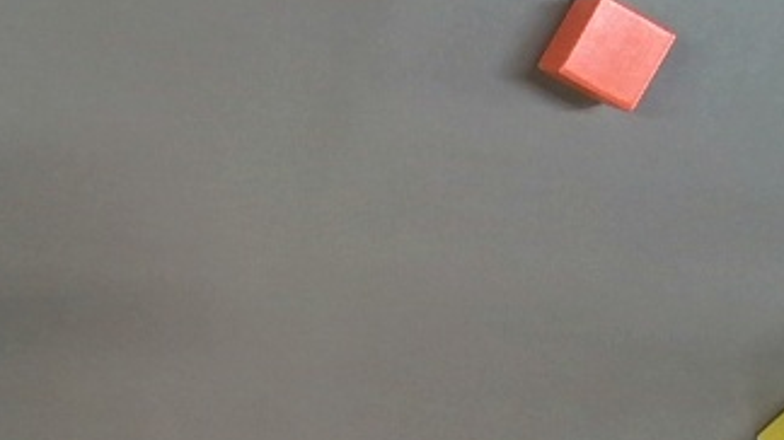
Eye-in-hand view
Q: Teleop here, how wide is the orange cube at x=606, y=49 so I can set the jaws? I need it in cm. Tell me briefly.
A: Close to 6.3 centimeters.
Q: Tell me the distance from the camera to the orange cube at x=606, y=49. I need it in cm. Tell me briefly.
A: Approximately 51.5 centimeters.
